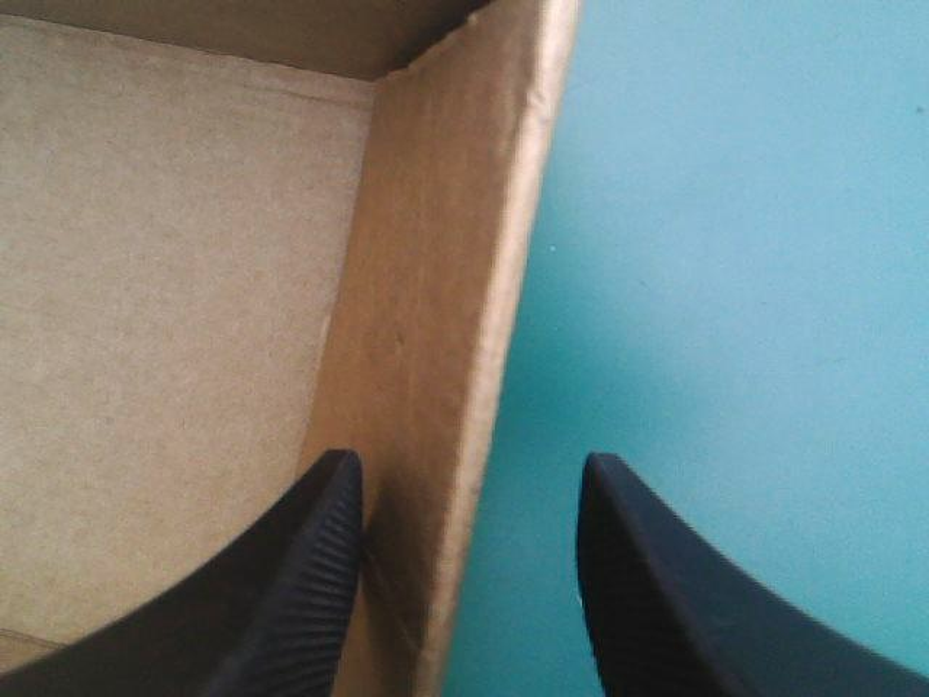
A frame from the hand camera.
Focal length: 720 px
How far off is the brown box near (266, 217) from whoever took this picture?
Maybe 189 mm.
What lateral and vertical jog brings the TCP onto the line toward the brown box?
53 mm left and 31 mm up in the end effector's frame.
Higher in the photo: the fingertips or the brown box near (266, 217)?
The brown box near (266, 217) is higher in the photo.
